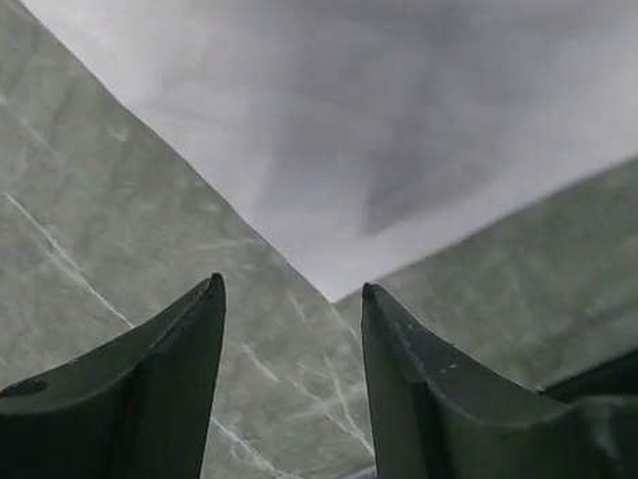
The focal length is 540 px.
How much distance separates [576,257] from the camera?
17.2 centimetres

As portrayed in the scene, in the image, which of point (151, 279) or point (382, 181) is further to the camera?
point (151, 279)

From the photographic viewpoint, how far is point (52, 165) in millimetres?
160

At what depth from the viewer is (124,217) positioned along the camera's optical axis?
0.566 feet

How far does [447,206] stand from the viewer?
0.161 m

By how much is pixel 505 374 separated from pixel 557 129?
0.361 ft

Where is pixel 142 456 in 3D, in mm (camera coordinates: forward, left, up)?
(82, 27, -33)

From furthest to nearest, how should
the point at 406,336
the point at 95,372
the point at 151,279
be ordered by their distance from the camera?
the point at 151,279, the point at 406,336, the point at 95,372

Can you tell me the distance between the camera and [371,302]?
0.130 m

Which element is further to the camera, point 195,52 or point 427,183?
point 427,183

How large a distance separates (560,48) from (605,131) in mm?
28

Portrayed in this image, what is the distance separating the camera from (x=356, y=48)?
0.131m

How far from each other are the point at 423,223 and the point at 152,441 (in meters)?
0.106

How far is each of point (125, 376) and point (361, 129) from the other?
0.092 m

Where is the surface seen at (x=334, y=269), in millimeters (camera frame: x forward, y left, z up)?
(182, -5, -10)

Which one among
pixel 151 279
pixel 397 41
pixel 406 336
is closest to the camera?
pixel 406 336

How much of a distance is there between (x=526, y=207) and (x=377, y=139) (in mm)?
51

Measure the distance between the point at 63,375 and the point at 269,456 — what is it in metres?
0.212

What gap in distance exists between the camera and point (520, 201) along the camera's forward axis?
15.8 centimetres

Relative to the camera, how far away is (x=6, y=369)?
0.774ft

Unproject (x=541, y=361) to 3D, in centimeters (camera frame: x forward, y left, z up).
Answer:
(20.8, -8.6, -4.7)

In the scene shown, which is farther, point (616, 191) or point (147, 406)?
point (616, 191)

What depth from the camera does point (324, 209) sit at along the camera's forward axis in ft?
0.542
